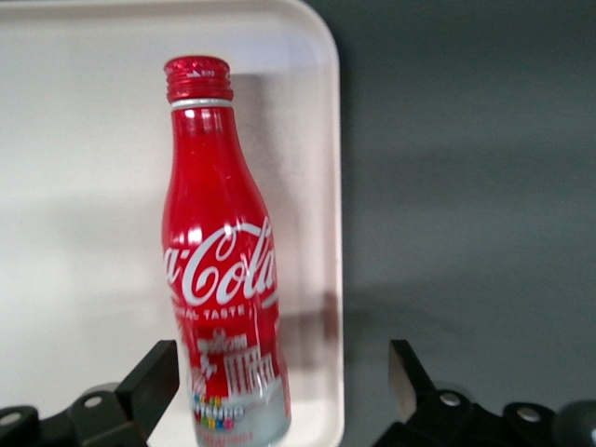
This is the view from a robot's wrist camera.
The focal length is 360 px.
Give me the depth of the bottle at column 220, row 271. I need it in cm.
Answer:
approx. 15.4 cm
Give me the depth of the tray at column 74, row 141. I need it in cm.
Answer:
approx. 19.2 cm
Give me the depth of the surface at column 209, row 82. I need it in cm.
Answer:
approx. 14.9 cm
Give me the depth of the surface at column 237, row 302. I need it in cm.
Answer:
approx. 15.8 cm
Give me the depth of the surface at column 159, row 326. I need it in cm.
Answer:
approx. 21.3 cm
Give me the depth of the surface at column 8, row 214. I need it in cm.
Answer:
approx. 20.0 cm
